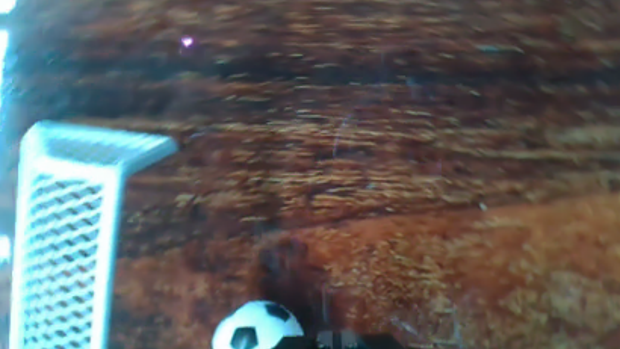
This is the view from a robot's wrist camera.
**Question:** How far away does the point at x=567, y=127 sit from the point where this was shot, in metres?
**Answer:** 0.260 metres or so.

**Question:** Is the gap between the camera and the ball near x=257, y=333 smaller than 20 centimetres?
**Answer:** nope

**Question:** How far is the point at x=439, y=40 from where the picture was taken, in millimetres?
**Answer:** Approximately 259 millimetres.

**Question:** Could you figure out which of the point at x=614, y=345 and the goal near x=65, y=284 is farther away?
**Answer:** It's the point at x=614, y=345.

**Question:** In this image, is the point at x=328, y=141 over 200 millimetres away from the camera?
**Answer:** yep

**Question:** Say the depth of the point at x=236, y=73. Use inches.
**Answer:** Estimated at 10.6 inches.

